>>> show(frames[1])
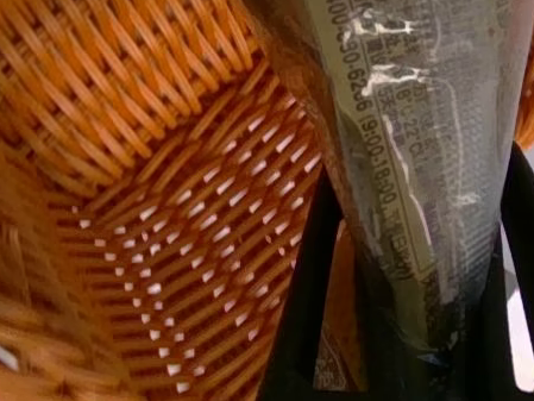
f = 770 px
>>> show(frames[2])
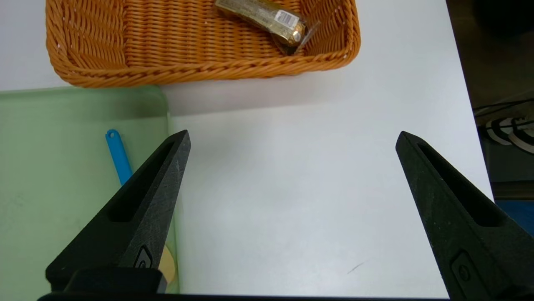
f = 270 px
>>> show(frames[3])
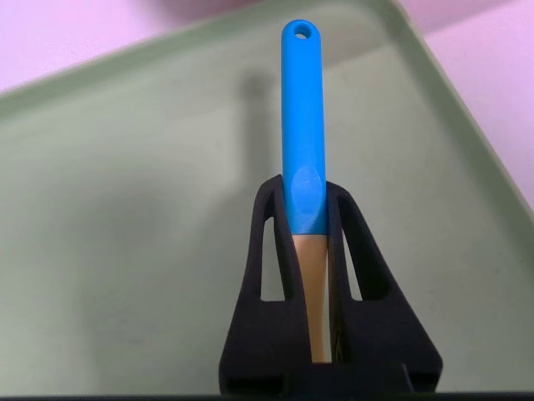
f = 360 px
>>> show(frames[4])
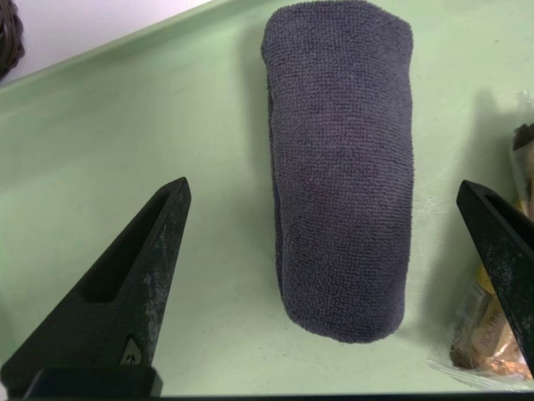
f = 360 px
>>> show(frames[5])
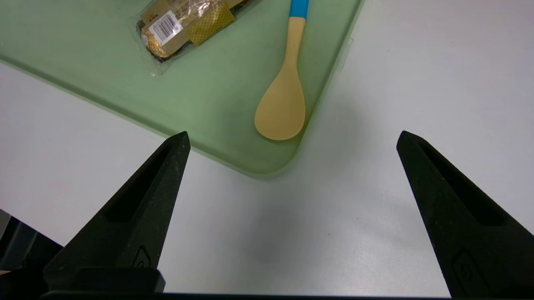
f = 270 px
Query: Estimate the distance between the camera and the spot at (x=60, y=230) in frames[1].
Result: 19.8 centimetres
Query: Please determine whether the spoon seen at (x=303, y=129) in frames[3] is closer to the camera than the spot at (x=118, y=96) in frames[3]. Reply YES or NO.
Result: YES
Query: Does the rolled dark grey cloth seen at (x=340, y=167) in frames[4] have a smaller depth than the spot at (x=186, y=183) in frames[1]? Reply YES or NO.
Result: YES
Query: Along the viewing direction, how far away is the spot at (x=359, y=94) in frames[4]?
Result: 12.3 centimetres
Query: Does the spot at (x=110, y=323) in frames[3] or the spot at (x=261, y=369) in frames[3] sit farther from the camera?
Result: the spot at (x=110, y=323) in frames[3]
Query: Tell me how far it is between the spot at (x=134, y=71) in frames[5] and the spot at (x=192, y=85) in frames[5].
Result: 6.4 centimetres
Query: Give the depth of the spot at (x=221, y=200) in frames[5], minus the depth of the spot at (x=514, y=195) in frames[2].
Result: -78.1 centimetres
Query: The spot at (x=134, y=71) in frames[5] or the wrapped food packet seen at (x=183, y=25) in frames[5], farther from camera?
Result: the spot at (x=134, y=71) in frames[5]
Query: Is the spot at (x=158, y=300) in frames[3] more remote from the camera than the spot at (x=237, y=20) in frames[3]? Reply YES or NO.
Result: NO
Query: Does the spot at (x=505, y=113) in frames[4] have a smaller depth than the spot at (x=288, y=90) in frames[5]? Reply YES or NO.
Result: YES
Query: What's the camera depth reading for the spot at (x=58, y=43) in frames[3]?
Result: 19.7 centimetres
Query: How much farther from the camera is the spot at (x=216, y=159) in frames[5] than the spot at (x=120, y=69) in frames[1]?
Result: 3.4 centimetres
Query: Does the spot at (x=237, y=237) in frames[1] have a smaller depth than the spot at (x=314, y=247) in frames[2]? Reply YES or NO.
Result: YES
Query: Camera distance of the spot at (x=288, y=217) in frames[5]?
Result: 22.8 centimetres
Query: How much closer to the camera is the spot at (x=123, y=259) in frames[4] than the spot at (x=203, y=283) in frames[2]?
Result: 21.4 centimetres
